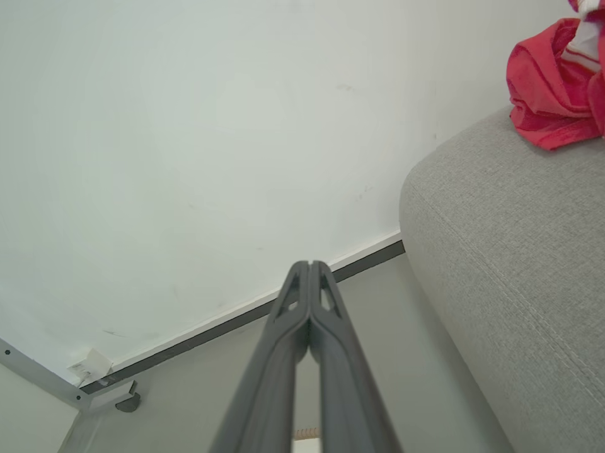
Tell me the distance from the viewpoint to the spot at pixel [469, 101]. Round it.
25 in.

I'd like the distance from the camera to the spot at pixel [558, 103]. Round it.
10 in.

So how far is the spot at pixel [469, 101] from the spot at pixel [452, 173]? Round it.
15 in.

